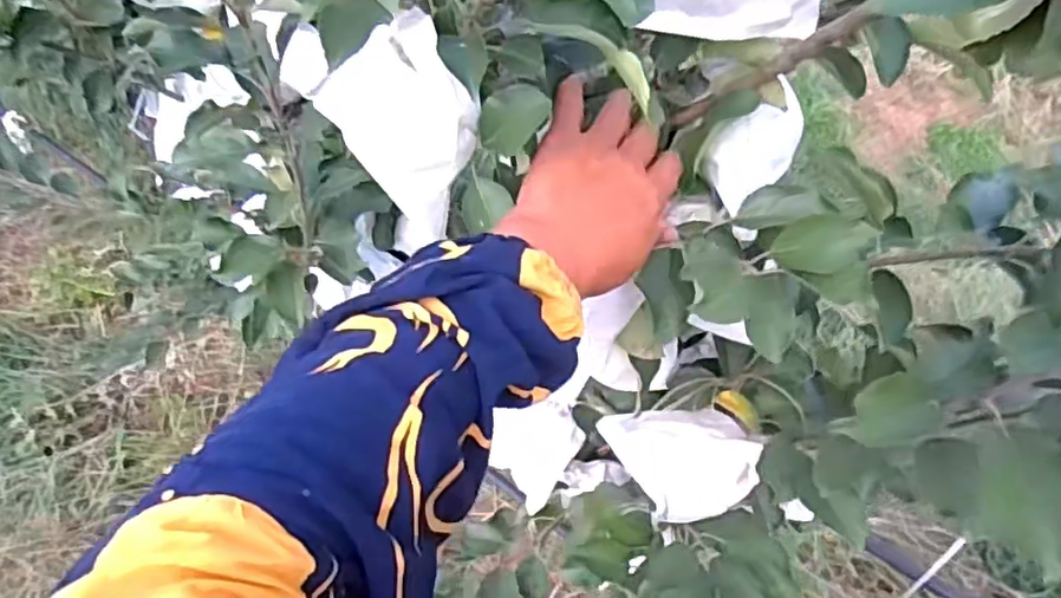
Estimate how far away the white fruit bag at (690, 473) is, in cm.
67.1
